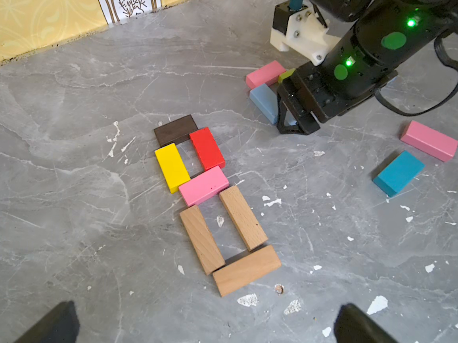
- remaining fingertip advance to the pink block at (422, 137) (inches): 11
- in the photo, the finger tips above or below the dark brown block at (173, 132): below
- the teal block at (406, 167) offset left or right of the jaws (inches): 10 to the right
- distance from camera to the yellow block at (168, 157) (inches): 14
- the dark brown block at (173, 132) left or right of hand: left
